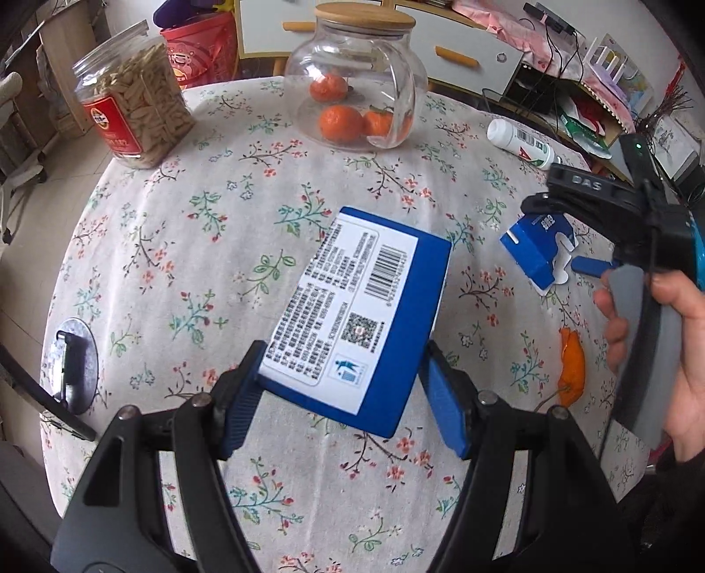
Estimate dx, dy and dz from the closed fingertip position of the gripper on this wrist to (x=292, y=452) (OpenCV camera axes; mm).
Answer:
(-29, 69, 4)

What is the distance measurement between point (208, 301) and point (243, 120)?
0.199 meters

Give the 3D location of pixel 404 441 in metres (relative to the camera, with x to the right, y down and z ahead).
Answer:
(0.038, 0.101, 0.142)

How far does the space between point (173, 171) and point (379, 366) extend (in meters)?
0.248

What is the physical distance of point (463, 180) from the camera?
0.235m

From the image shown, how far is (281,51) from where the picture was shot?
1.786 ft

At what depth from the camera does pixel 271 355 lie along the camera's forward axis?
96 mm

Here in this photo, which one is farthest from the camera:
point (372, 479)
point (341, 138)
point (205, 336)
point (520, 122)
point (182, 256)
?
point (520, 122)

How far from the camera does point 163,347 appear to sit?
150 mm

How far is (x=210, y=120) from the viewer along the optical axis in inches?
9.51

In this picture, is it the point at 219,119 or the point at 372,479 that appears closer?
the point at 372,479

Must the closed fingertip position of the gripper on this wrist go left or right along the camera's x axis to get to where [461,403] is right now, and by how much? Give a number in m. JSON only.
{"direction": "right", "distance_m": 0.036}

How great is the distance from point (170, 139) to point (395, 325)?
28.3 centimetres

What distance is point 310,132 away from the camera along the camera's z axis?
22.4 cm

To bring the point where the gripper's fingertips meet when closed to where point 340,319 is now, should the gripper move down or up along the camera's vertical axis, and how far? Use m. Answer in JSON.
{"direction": "up", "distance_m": 0.019}

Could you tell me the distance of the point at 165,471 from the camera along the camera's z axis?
0.114 metres

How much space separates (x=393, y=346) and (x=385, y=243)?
0.044 m

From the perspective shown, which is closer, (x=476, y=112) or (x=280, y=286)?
(x=280, y=286)

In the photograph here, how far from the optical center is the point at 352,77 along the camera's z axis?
16.3cm

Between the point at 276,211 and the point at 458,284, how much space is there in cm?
14.8

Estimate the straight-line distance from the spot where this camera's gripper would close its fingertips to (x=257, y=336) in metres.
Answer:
0.061

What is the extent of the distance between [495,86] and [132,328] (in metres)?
0.915

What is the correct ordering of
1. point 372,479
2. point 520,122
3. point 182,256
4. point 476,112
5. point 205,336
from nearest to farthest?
point 372,479 < point 205,336 < point 182,256 < point 476,112 < point 520,122

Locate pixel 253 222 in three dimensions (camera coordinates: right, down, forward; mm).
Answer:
(-67, -41, 192)

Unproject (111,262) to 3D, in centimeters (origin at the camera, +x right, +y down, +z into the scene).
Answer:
(-20.1, -1.3, 17.2)

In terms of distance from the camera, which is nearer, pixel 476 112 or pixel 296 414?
pixel 296 414

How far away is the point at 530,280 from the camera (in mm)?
203
